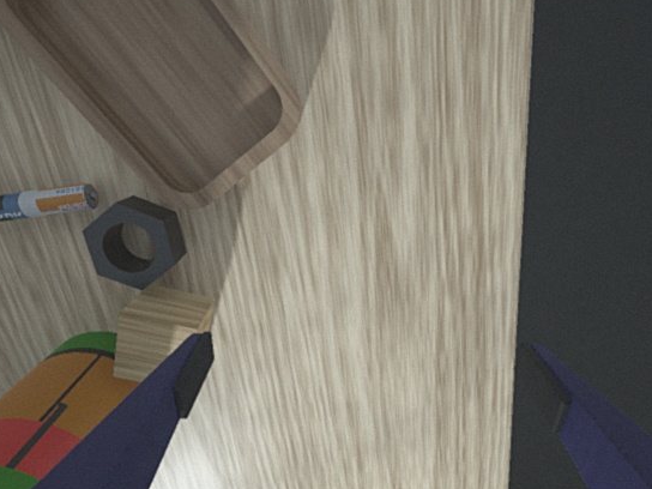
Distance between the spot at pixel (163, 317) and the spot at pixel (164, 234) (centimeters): 3.3 cm
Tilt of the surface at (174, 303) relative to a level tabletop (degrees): 90 degrees
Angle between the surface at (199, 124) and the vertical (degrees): 90 degrees
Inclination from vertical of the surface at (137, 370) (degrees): 90 degrees
